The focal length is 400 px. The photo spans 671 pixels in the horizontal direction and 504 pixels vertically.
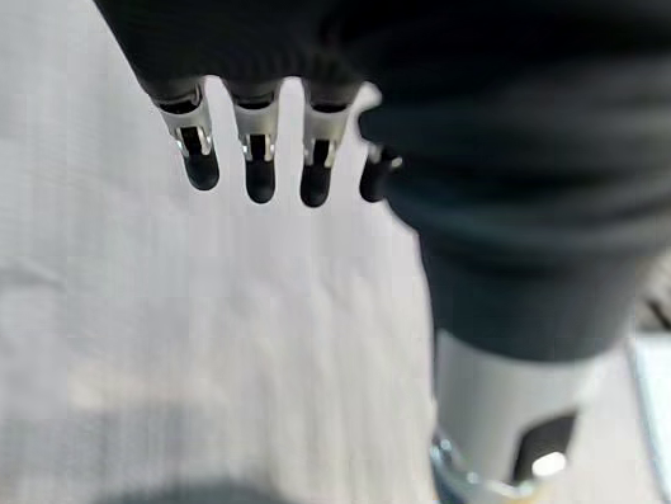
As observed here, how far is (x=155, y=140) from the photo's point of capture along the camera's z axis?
61.0 centimetres

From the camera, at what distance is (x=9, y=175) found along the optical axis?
48.8 cm

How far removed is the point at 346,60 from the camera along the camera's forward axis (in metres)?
0.069

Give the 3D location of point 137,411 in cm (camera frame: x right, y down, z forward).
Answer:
(-26.6, 21.5, 52.2)

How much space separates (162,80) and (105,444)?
0.551m

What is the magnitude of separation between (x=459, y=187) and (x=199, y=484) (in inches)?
24.35

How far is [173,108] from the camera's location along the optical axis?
0.463 feet

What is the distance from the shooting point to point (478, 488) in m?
0.152

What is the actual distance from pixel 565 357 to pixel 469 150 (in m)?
0.070

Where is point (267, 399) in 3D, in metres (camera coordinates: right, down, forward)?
(-0.112, 0.240, 0.637)

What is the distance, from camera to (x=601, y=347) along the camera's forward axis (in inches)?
4.21

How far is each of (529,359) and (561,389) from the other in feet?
0.050

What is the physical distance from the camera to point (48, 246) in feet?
1.633

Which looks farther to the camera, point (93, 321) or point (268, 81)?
point (93, 321)

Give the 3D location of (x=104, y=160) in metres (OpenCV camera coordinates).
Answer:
(-0.330, -0.130, 0.558)

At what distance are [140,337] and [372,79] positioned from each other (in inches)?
22.29

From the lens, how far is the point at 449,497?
0.166 meters

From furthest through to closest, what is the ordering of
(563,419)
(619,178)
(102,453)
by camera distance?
(102,453) → (563,419) → (619,178)

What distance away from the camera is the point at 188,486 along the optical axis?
54.2 cm

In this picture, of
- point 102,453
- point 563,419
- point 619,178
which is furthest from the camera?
point 102,453

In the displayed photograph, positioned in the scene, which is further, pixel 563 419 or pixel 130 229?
pixel 130 229

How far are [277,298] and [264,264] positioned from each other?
2.52 inches

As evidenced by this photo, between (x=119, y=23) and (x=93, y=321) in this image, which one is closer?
(x=119, y=23)
